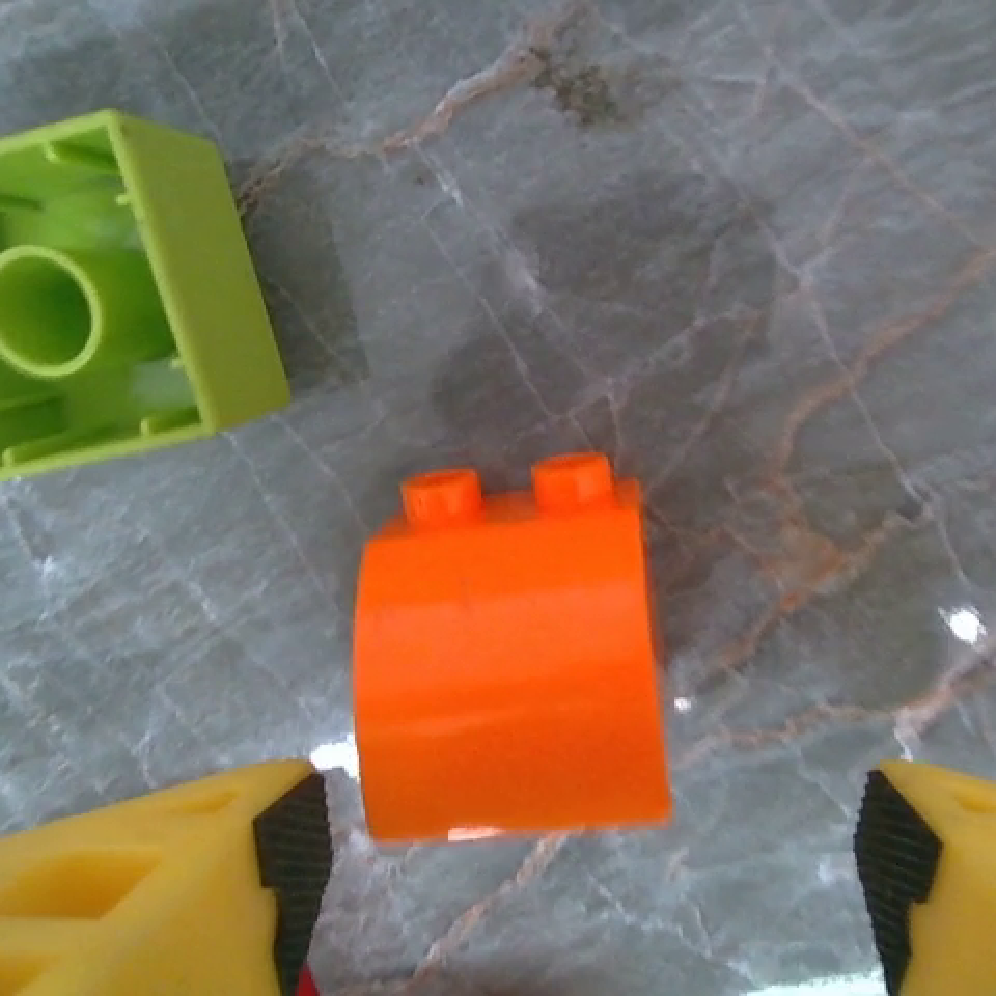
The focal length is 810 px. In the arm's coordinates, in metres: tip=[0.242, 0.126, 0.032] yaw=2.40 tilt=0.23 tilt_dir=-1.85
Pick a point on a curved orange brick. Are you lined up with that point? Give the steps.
Curved orange brick: pixel (513, 654)
Going straight down, the gripper lands at: (592, 796)
Offset right in the image ≈ -0.007 m
Offset up in the image ≈ 0.021 m
Image right, in the arm's axes = (cos(yaw), sin(yaw)) = (cos(2.40), sin(2.40)) = (-0.737, 0.675)
Image up, in the arm's axes = (-sin(yaw), cos(yaw)) = (-0.675, -0.737)
Move = offset right × image right + offset up × image up = -0.007 × (-0.737, 0.675) + 0.021 × (-0.675, -0.737) = (-0.009, -0.020) m
New position = tip + move = (0.242, 0.126) + (-0.009, -0.020) = (0.233, 0.106) m
Length of the move = √((-0.009)² + (-0.020)²) = 0.022 m
Lined up (within 0.02 m)? 0.022 ≥ 0.02, so no
